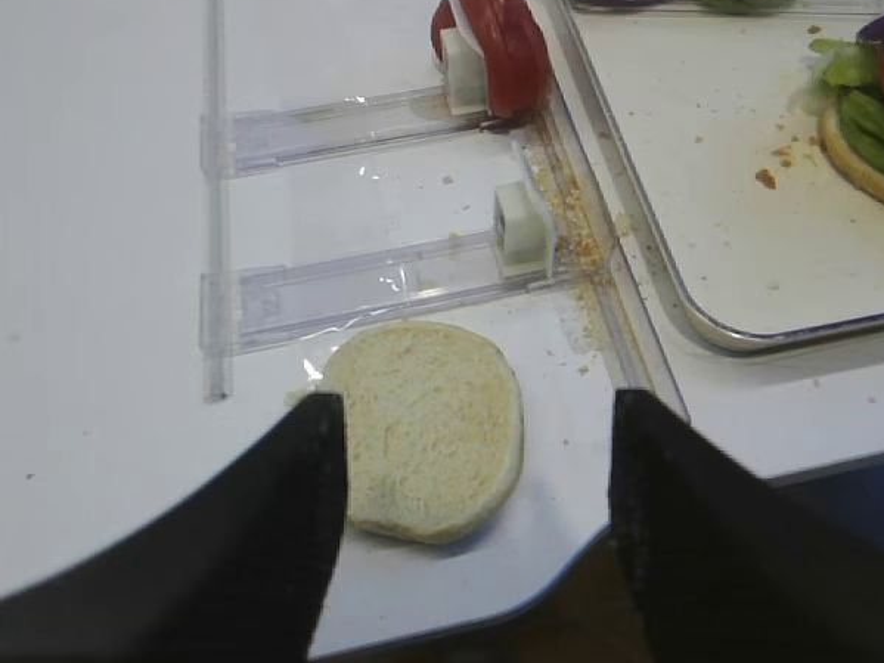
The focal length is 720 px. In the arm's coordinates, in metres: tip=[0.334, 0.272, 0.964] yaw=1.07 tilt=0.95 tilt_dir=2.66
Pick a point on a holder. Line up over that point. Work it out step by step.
Holder: at (520, 229)
Where the gripper would land: (485, 605)
Gap right in the picture: about 0.017 m
Gap up in the picture: about 0.136 m
Picture right, in the arm's axes = (cos(yaw), sin(yaw)) = (cos(1.07), sin(1.07)) = (0.480, 0.877)
Picture up, in the arm's axes = (-sin(yaw), cos(yaw)) = (-0.877, 0.480)
Move = gap right * picture right + gap up * picture up = 0.017 * (0.480, 0.877) + 0.136 * (-0.877, 0.480) = (-0.111, 0.080) m
Goal = tip + move = (0.334, 0.272) + (-0.111, 0.080) = (0.223, 0.352) m
Distance to move = sqrt((-0.111)^2 + 0.080^2) = 0.137 m
Lined up to begin with (within 0.02 m)? 0.137 >= 0.02, so no
